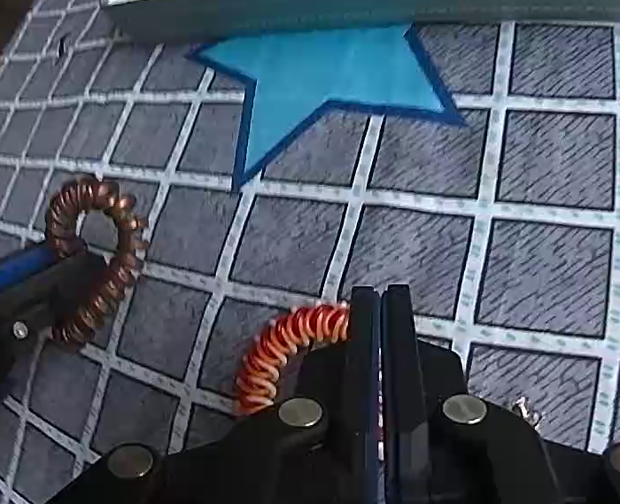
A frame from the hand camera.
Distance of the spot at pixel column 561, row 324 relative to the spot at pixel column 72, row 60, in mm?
Estimated: 304mm.
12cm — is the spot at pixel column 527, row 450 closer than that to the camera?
yes
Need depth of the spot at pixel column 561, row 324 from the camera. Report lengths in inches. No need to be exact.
I'd estimate 6in.
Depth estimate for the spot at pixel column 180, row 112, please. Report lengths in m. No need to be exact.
The camera is 0.24m from the spot at pixel column 180, row 112.
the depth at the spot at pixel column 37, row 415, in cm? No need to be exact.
The camera is 21cm from the spot at pixel column 37, row 415.
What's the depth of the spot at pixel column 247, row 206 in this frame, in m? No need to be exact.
The depth is 0.20m.
